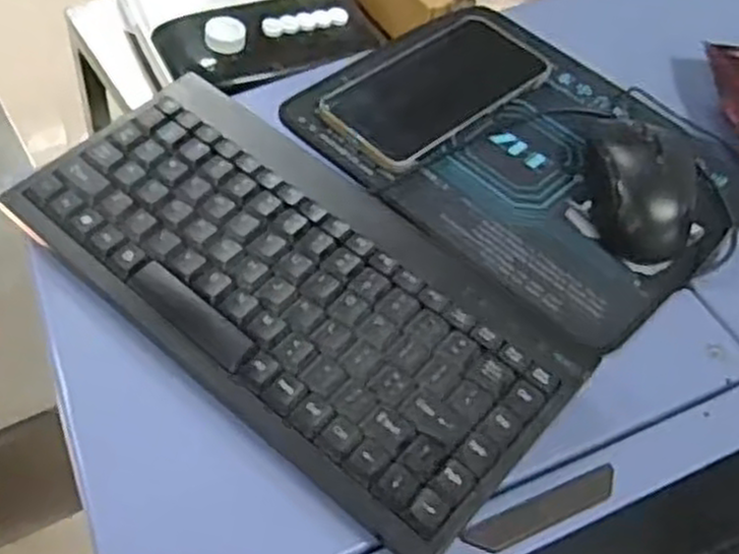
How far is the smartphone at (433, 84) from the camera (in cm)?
53.7
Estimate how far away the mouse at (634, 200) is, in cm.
48.3
